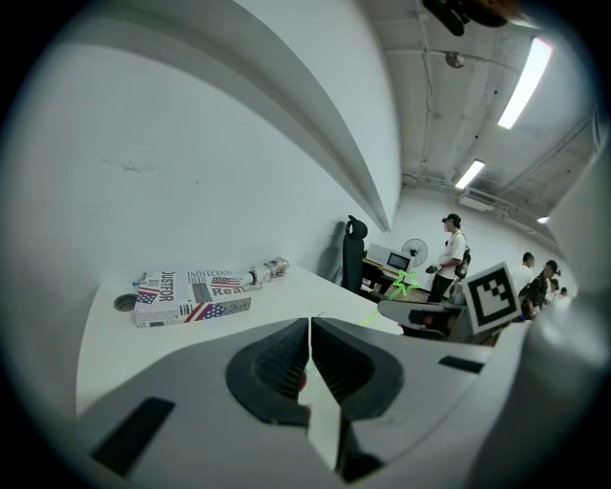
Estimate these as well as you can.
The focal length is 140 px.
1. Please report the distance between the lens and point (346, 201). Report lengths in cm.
Around 114.6 centimetres.
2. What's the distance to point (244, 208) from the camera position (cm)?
47.1 centimetres from the camera.
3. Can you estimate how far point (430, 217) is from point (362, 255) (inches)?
I'd say 156.0 inches.
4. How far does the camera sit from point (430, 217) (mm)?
The depth is 3501 millimetres.
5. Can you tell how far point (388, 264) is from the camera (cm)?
Estimated at 169.8 centimetres.
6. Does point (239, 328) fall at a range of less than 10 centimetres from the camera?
no
